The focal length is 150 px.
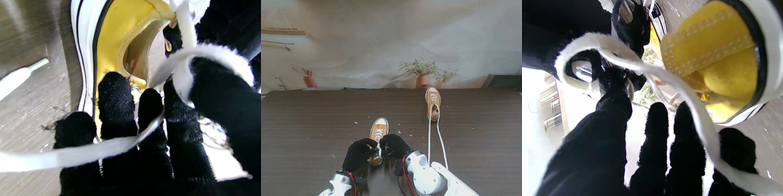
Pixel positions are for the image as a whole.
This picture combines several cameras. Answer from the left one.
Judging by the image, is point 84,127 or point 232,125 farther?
point 84,127

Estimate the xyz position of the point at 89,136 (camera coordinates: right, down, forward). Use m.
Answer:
(-0.023, 0.022, 0.086)

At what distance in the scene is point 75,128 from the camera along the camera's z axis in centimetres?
8.4

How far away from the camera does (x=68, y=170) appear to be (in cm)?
8.5

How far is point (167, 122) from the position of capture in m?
0.099

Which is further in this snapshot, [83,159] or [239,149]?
[83,159]

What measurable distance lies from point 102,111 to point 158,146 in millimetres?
50

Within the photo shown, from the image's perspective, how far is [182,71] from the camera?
0.273 feet

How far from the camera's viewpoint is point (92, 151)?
0.275 ft

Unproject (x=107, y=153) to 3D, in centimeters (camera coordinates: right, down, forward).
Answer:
(-1.3, 3.2, 8.6)

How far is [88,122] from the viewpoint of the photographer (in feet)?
0.290

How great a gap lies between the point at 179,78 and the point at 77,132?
0.213ft

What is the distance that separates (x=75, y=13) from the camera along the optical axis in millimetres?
120

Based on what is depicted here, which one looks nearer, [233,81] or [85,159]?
[233,81]

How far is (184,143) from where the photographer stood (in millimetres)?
94

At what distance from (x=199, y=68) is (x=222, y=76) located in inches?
0.51

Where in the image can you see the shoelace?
(208, 53)

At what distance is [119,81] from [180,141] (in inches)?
2.17
